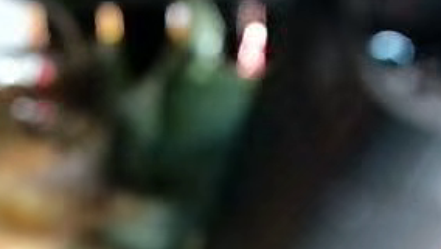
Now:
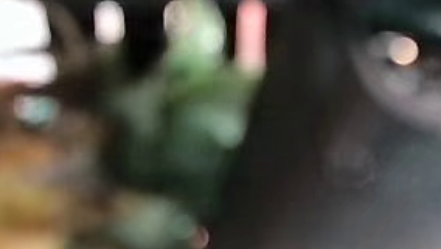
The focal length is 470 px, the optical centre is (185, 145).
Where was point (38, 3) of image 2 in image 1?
on the gripper
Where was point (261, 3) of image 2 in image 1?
on the gripper
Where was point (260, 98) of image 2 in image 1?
on the gripper
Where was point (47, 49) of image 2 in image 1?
on the gripper
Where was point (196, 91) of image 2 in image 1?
moved
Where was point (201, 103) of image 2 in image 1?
moved
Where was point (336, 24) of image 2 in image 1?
on the gripper
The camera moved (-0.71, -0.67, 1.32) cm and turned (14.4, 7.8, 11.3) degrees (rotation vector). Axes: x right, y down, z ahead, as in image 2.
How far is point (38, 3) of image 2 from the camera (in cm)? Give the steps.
Same point in image 1: it moves with the camera, so can't triangulate
Estimated depth ≈ 7.9 cm
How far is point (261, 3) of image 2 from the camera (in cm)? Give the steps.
Same point in image 1: it moves with the camera, so can't triangulate
Estimated depth ≈ 6.3 cm
